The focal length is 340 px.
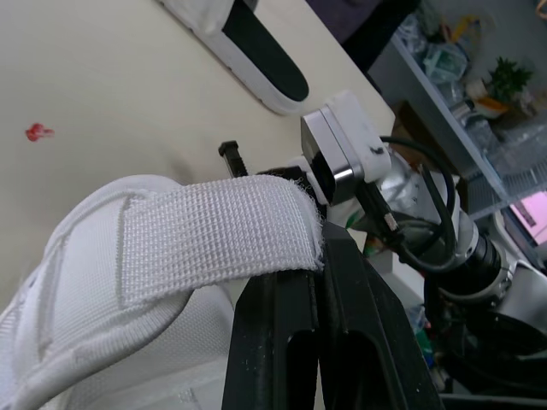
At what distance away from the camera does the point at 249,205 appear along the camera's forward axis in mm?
67

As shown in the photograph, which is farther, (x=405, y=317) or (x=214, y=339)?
(x=214, y=339)

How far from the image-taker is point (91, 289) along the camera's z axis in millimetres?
67

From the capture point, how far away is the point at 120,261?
64 mm

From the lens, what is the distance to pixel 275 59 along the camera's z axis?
371 mm

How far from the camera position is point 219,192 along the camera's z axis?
6.6 cm

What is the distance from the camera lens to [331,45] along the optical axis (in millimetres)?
584

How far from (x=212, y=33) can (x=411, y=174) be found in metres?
0.23

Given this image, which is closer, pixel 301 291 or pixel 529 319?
pixel 301 291

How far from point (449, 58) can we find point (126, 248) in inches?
65.51

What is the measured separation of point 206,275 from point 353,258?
0.105 ft

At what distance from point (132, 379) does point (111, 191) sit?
0.316 ft

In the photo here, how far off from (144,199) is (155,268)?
0.01m

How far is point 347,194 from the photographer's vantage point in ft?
0.56

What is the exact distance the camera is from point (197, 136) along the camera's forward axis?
0.27 meters

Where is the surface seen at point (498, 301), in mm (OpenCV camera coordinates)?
(191, 82, 281)

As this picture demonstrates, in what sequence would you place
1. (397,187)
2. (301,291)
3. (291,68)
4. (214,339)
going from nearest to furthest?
1. (301,291)
2. (214,339)
3. (397,187)
4. (291,68)

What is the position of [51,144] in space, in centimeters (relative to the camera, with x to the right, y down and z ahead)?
(-12.9, -3.5, 19.3)

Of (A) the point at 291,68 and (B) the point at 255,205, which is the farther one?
(A) the point at 291,68

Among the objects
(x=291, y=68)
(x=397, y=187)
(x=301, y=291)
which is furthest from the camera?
(x=291, y=68)

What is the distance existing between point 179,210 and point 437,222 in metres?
0.23

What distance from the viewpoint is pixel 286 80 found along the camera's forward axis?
1.206ft

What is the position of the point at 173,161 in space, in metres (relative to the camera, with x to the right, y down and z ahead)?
(-0.074, -0.031, 0.244)
